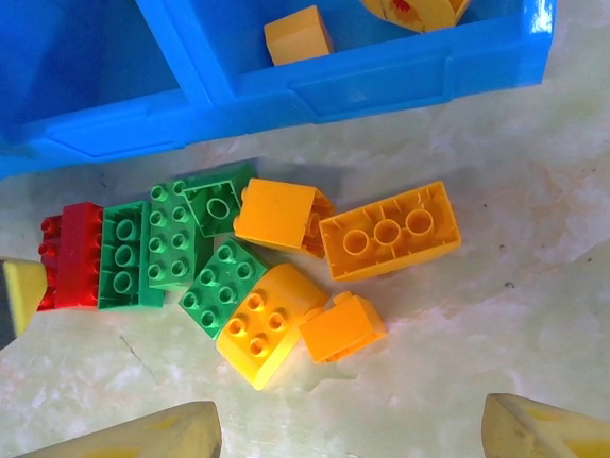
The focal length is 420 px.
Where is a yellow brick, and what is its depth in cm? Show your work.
Position in the image: (299, 36)
Edge pixels: (269, 50), (325, 28)
Span in pixels = sqrt((325 - 269)^2 + (50 - 28)^2) = 60 px
Real span: about 3.3 cm
Distance = focal length * real span / span in pixels = 420 * 3.3 / 60 = 23.1 cm
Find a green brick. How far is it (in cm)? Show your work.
Position in the image: (123, 281)
Edge pixels: (125, 204), (131, 308)
Span in pixels = sqrt((131 - 125)^2 + (308 - 204)^2) = 104 px
Real span: about 6.4 cm
Distance = focal length * real span / span in pixels = 420 * 6.4 / 104 = 25.8 cm
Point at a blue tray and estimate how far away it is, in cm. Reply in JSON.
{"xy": [107, 80], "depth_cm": 30.5}
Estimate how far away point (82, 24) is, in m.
0.297
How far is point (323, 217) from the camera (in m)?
0.227
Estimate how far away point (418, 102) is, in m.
0.204
